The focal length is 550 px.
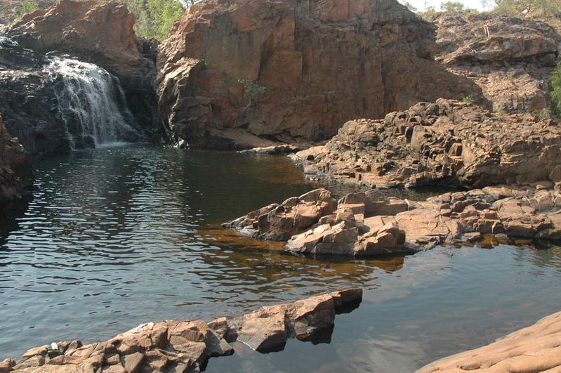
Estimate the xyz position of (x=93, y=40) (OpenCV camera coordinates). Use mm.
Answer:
(-19106, -14881, 55706)

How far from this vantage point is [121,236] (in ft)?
69.7

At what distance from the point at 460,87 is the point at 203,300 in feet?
160

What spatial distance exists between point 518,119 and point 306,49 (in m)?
27.0

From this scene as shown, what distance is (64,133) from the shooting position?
45.5 meters

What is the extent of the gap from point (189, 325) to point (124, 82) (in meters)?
47.5

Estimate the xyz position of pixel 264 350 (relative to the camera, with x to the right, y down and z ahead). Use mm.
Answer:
(-361, 3643, 12416)

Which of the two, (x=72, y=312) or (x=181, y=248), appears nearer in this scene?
(x=72, y=312)

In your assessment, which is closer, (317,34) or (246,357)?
(246,357)

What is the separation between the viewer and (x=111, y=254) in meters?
18.9

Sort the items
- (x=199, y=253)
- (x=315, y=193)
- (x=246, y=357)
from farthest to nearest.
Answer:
(x=315, y=193) → (x=199, y=253) → (x=246, y=357)

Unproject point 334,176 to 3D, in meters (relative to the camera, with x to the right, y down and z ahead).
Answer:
(3.61, -0.67, 37.11)

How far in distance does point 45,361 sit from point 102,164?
2949cm

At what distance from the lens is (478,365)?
8.84 metres

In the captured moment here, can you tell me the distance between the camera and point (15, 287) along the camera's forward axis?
15.8m

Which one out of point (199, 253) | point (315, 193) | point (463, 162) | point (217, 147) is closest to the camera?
point (199, 253)

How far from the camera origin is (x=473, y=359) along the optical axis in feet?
30.9

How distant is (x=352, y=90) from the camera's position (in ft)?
188

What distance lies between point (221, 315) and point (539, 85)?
58.1m

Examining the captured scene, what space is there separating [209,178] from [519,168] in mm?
18154

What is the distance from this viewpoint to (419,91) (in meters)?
57.4

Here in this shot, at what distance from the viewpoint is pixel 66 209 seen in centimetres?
2521
